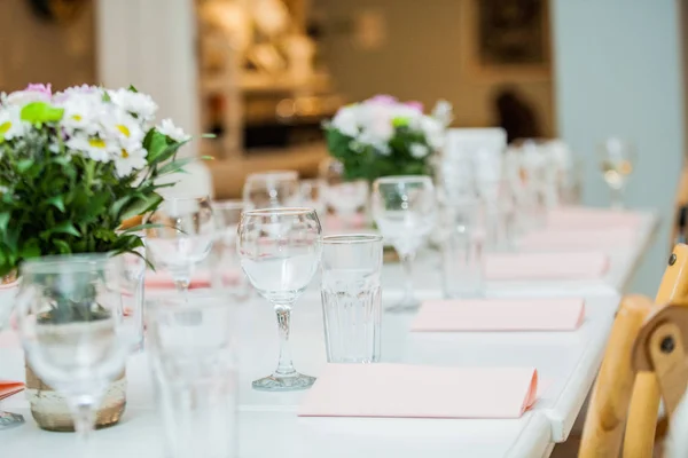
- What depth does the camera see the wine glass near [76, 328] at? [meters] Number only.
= 1.26
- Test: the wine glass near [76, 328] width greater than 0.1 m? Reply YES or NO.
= NO
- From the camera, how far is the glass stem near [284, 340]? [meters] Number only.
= 1.56
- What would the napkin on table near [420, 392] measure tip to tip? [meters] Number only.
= 0.19
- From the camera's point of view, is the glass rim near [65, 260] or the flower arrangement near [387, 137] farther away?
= flower arrangement
